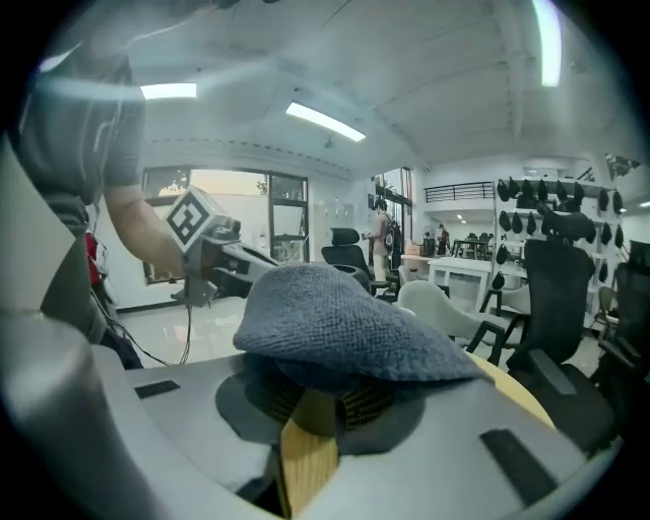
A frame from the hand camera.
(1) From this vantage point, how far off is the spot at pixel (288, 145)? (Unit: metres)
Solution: 2.61
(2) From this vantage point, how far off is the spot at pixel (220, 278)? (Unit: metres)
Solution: 0.20
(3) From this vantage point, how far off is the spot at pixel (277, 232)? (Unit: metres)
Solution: 3.48
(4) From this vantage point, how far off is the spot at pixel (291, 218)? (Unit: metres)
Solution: 3.61
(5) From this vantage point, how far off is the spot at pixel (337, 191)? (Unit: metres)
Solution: 3.91
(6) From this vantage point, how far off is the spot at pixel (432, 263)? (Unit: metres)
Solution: 1.39
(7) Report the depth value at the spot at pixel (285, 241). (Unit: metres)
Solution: 3.63
